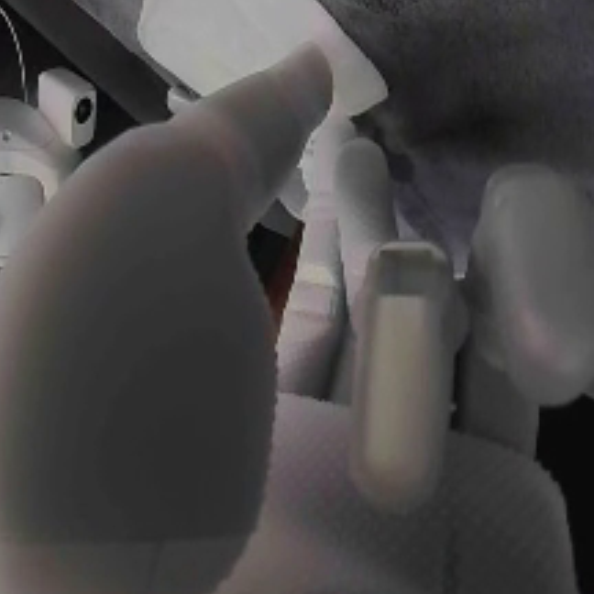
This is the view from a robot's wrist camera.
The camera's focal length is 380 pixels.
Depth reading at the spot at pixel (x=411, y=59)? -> 10 centimetres
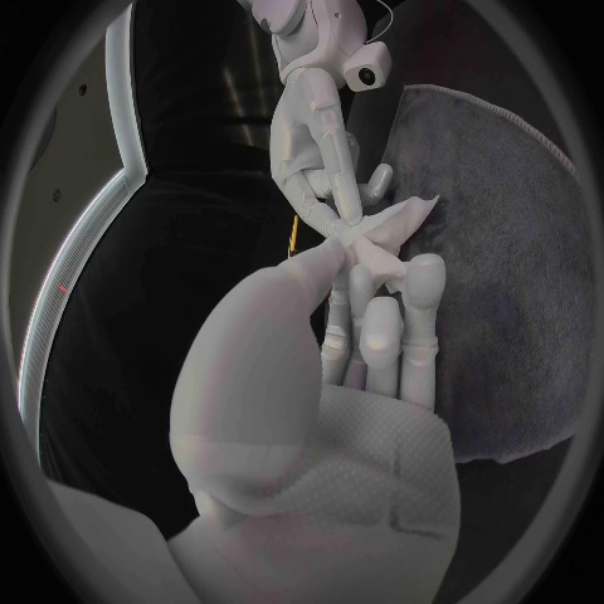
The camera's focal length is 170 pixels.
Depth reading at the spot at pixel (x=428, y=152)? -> 12 centimetres
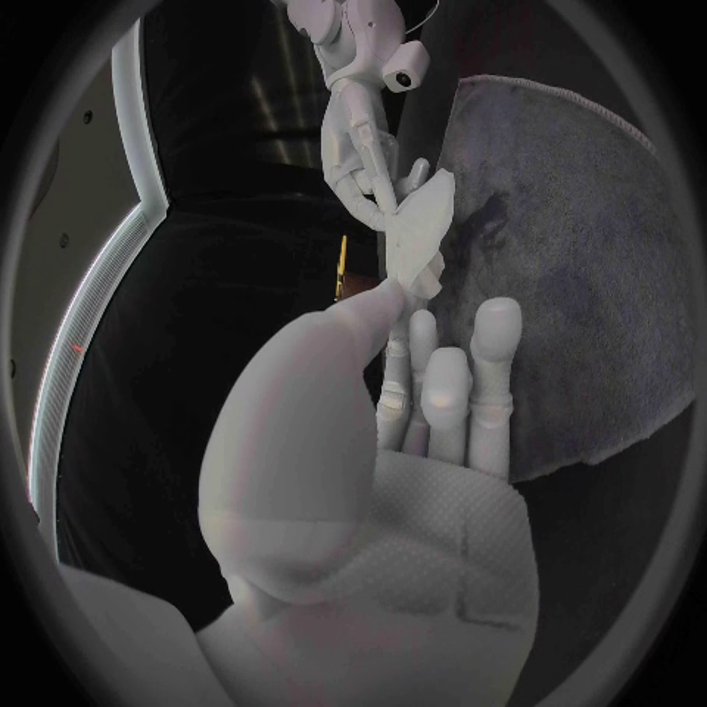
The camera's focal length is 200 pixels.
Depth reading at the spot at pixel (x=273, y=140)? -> 72 centimetres
